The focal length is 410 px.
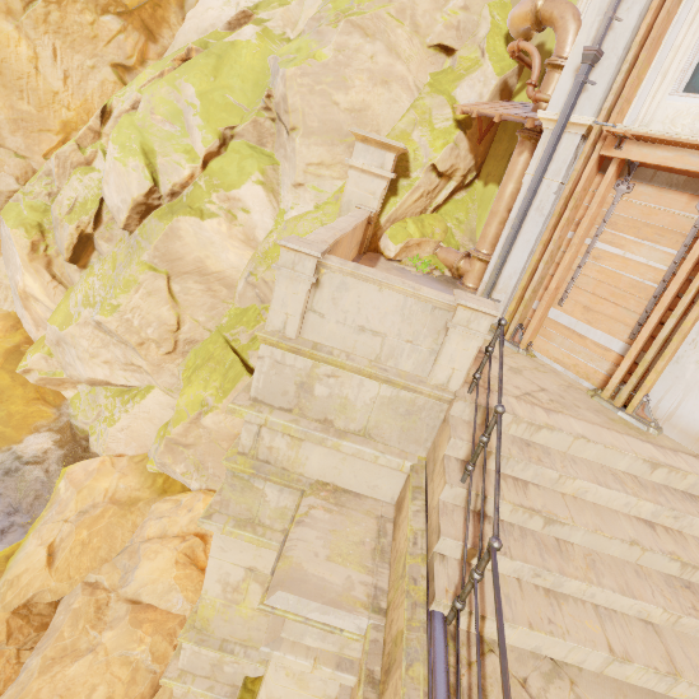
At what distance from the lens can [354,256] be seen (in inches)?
374

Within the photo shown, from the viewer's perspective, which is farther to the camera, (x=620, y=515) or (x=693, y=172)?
(x=693, y=172)

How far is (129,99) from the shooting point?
1181 cm

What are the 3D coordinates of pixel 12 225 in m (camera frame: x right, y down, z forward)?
(-10.75, -3.98, 13.60)

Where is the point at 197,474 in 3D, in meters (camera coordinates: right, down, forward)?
(-4.30, 3.56, 12.06)

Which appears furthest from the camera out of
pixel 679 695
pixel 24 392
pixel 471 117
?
pixel 24 392

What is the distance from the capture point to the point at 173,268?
11414mm

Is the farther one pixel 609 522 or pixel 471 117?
pixel 471 117

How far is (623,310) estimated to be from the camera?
5.89 meters

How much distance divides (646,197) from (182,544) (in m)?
11.9

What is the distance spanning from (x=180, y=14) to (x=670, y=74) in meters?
13.6

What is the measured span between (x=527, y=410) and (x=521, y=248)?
3.37m

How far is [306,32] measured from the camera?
10.8 meters

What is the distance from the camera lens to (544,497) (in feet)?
14.0

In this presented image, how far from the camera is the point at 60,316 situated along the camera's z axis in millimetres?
13513

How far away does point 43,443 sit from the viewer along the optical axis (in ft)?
46.2

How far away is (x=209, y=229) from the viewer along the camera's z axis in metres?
11.3

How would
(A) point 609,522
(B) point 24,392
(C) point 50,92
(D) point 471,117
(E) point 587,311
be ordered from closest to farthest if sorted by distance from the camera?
1. (A) point 609,522
2. (E) point 587,311
3. (D) point 471,117
4. (C) point 50,92
5. (B) point 24,392

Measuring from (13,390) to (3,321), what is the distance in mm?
3160

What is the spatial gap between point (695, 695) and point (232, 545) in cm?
560

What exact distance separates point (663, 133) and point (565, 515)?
5.20 metres

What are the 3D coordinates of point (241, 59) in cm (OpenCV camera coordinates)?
(-302, -823, 1152)

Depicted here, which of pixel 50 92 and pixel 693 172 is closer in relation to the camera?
pixel 693 172
